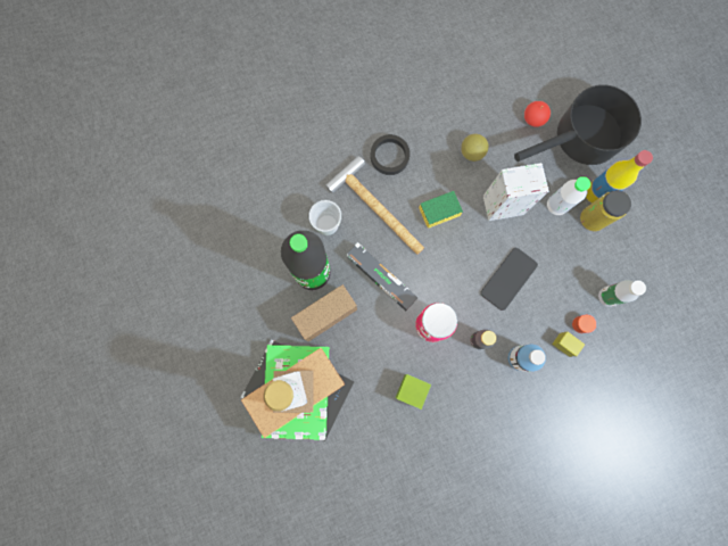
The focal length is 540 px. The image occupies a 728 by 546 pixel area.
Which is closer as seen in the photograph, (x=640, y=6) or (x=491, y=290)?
(x=491, y=290)

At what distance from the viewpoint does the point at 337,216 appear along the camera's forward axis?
1.286m

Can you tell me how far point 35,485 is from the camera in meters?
1.205

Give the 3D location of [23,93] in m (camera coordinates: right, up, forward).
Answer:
(-0.873, 0.459, 1.373)

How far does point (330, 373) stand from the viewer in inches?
45.53

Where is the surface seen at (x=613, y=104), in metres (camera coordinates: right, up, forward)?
(0.625, 0.423, 1.342)

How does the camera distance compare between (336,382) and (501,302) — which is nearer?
(336,382)

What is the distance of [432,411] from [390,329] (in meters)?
0.212

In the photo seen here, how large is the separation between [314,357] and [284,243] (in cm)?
26.8

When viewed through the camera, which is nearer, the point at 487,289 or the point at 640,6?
the point at 487,289

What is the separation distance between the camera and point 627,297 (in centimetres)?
118.4

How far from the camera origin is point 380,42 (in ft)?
4.626

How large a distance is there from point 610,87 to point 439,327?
724 millimetres

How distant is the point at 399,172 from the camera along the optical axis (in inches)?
52.84

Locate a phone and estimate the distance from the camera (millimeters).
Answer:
(509, 279), 1292 millimeters

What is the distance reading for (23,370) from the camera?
1249 millimetres

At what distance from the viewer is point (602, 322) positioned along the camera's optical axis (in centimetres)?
128.4

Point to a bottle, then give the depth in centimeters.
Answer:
(527, 357), 116.3 centimeters

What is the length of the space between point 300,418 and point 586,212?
829 millimetres

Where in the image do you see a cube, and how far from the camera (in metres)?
(413, 391), 1.193 metres
